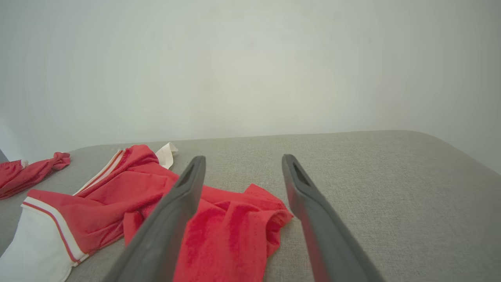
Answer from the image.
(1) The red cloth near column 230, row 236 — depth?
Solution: About 0.185 m
